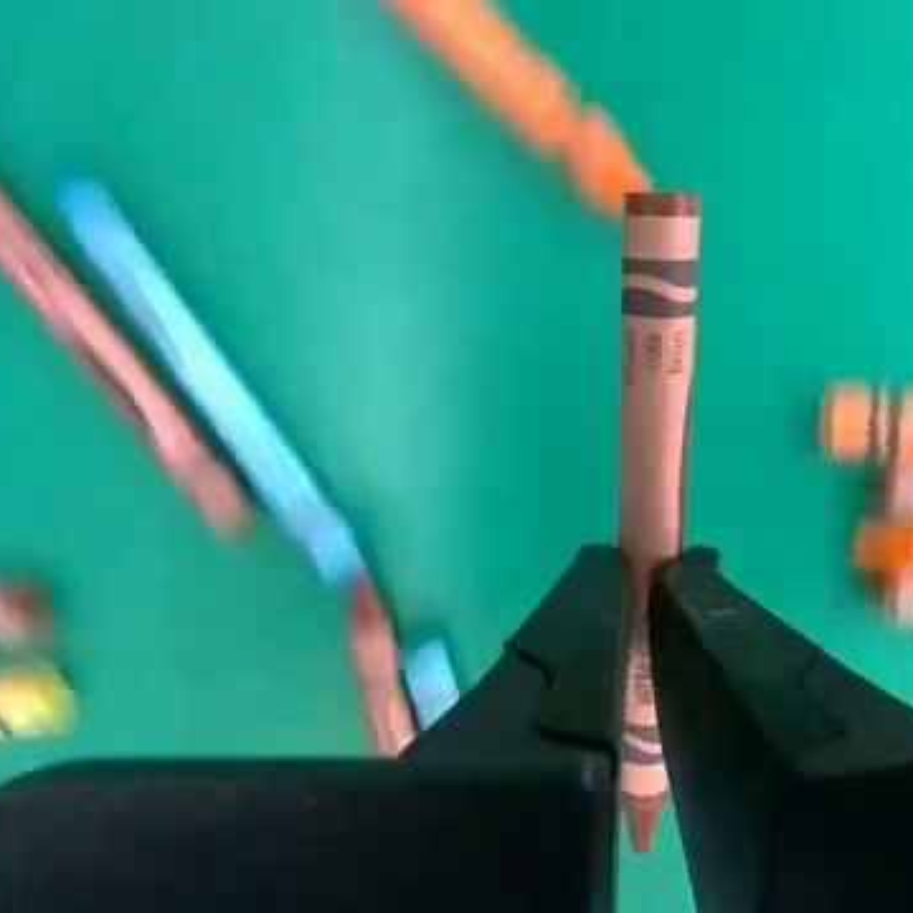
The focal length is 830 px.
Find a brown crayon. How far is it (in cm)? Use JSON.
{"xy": [663, 214], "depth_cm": 9.4}
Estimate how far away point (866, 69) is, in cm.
16.9
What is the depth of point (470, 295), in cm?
16.3
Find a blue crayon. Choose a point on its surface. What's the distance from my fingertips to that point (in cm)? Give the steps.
Where the fingertips would meet: at (653, 590), depth ~ 10.9 cm
Blue crayon: at (285, 483), depth ~ 15.3 cm
Forward = object depth - fingertip depth = 15.3 - 10.9 = 4.4 cm
Right of the fingertips ~ -6.4 cm
Down from the fingertips ~ -1.2 cm
Distance = sqrt(forward**2 + right**2 + down**2) = sqrt(4.4**2 + (-6.4)**2 + (-1.2)**2) = 7.9 cm
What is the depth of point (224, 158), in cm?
15.9
